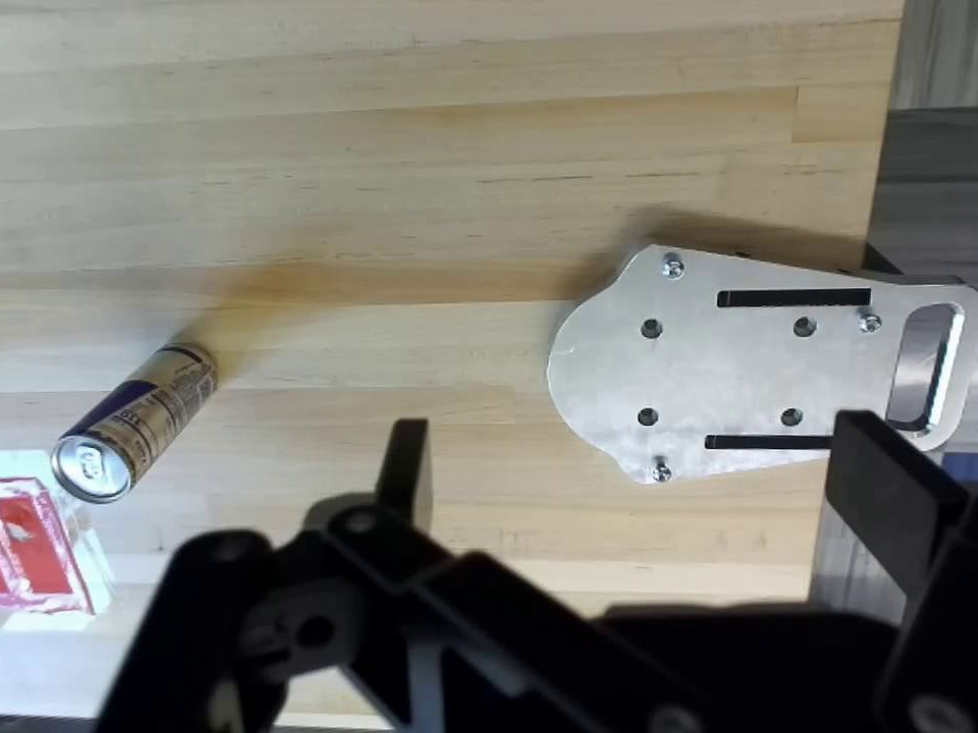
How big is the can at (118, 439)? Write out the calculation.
True size ~ 13.9 cm
Opposite edges: (67, 491), (206, 352)
Size in pixels = sqrt((206 - 67)**2 + (491 - 352)**2) = 197 px
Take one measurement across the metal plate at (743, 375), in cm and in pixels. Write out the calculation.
True size ~ 30.4 cm
Opposite edges: (552, 351), (963, 401)
Size in pixels = sqrt((963 - 552)**2 + (401 - 351)**2) = 414 px
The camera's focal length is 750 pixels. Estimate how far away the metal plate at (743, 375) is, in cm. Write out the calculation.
Distance = focal length * true size / size in pixels = 750 * 30.4 / 414 = 55.1 cm
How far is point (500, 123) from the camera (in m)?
0.47
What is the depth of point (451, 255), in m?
0.51
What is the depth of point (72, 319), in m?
0.56
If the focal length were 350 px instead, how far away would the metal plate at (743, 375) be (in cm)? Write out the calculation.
Distance = focal length * true size / size in pixels = 350 * 30.4 / 414 = 25.7 cm
